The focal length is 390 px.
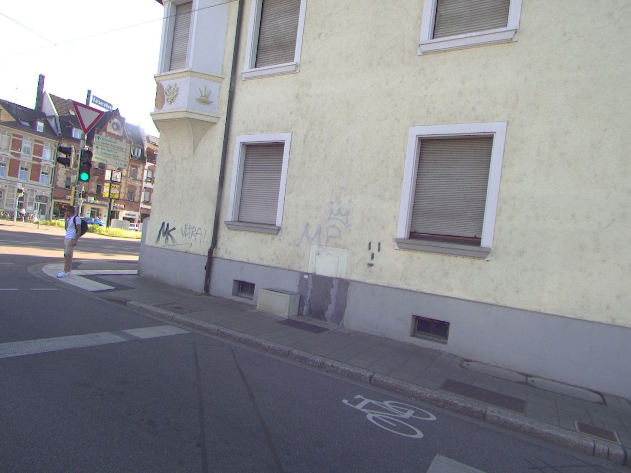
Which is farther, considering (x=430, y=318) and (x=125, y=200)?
(x=125, y=200)

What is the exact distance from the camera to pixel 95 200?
57.4 metres

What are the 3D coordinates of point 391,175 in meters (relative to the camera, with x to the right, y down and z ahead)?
(1.35, -1.05, 7.03)

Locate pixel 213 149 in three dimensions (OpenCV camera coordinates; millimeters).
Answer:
(-2439, -1984, 9273)

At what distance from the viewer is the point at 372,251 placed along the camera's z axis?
23.3ft

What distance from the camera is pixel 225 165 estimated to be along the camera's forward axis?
9001mm

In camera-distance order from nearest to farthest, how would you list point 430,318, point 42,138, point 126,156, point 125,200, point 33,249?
point 430,318 < point 126,156 < point 33,249 < point 42,138 < point 125,200

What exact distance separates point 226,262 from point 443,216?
476 cm

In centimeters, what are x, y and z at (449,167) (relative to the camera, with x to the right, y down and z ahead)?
(229, -113, 673)

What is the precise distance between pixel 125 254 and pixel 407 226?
1541 centimetres

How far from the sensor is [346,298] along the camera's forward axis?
720cm

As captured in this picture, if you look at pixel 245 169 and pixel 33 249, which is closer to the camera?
pixel 245 169

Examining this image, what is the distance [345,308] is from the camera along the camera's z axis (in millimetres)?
7197

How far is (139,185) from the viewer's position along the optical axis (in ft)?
214

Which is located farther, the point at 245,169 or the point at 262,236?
the point at 245,169

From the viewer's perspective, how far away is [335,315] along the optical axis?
23.9 feet

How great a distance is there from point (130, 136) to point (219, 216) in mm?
66050

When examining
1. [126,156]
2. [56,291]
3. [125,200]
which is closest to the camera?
[56,291]

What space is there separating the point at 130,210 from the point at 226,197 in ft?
204

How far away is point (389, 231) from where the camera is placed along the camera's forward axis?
7.00 metres

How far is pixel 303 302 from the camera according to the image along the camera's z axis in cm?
766

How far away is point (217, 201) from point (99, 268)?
5067mm

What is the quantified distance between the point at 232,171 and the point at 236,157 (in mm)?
330
